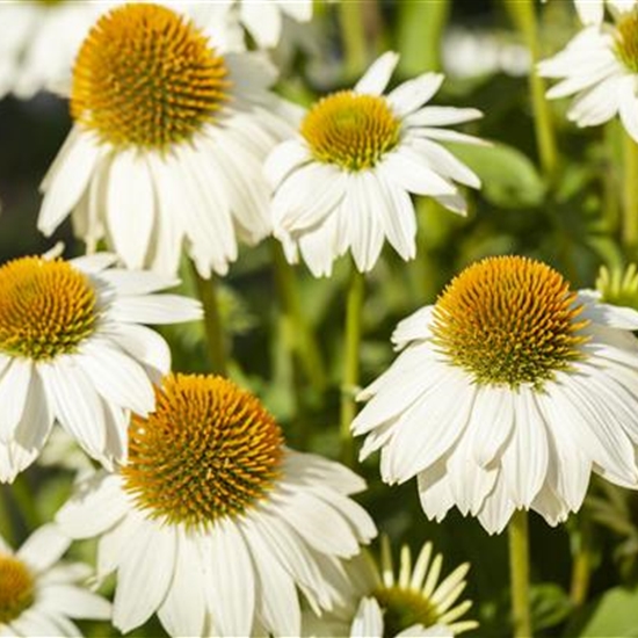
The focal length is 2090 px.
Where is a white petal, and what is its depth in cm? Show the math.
Pixel: (66, 180)
Edge pixels: (44, 233), (86, 135)
Size in the image = √((86 − 44)² + (233 − 135)²) = 107 px
True size ≈ 2.9 cm
Distance = focal length × true size / size in the image = 2090 × 2.9 / 107 = 56.6 cm
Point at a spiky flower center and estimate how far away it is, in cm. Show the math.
Pixel: (202, 451)
Edge pixels: (129, 491), (269, 414)
Size in the image = √((269 − 129)² + (491 − 414)²) = 160 px
True size ≈ 3.8 cm
Distance = focal length × true size / size in the image = 2090 × 3.8 / 160 = 49.6 cm
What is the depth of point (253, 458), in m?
0.501
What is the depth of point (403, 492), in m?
0.596
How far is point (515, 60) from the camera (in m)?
0.781
